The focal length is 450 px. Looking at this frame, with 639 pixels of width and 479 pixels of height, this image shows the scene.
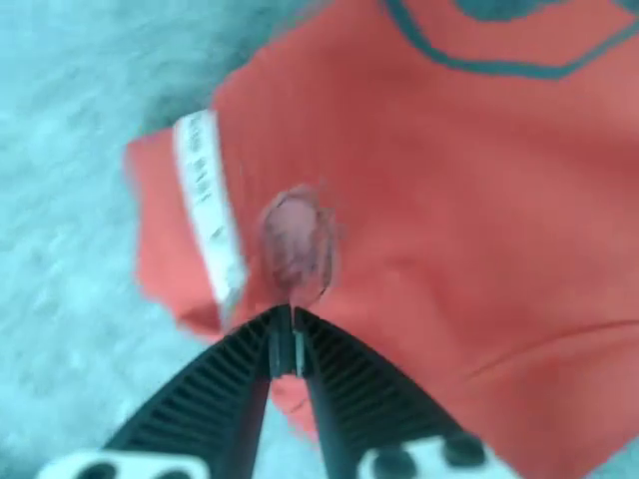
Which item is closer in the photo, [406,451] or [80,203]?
[406,451]

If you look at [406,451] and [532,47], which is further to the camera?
[532,47]

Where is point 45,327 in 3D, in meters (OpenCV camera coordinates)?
(-0.102, 0.033, 0.169)

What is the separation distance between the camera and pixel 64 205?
15.5cm

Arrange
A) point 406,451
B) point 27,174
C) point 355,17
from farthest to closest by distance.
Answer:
point 27,174
point 355,17
point 406,451

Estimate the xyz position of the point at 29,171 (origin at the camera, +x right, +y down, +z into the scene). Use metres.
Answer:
(-0.097, -0.023, 0.151)

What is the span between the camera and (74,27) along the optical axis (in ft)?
0.45

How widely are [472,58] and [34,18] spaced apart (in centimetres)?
13.4

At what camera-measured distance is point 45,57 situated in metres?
0.14

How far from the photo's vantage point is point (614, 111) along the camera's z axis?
13.6cm

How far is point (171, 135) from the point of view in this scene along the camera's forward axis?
0.462ft

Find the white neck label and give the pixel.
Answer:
(208, 204)

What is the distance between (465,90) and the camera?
0.448 ft

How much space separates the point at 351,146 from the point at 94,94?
0.274 feet

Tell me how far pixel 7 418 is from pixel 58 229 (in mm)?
88

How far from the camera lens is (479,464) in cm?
7.3

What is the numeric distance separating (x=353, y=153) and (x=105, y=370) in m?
0.13

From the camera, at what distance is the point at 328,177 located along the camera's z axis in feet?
0.47
